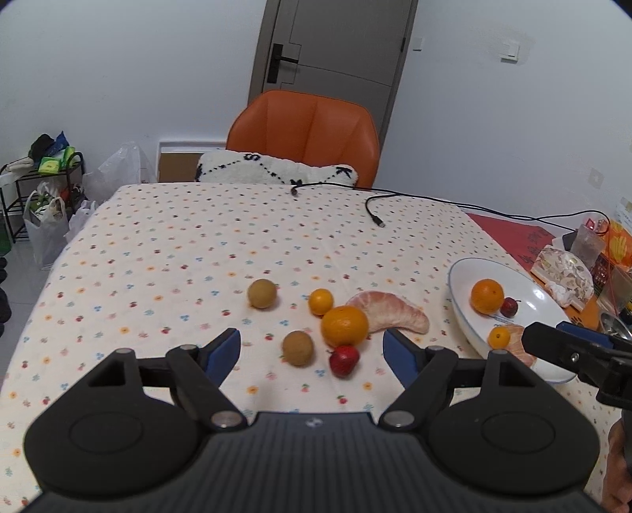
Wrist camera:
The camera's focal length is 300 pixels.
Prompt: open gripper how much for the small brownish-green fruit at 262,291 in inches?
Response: Looks like 1 inch.

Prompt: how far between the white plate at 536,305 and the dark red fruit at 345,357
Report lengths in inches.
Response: About 12 inches, straight-line.

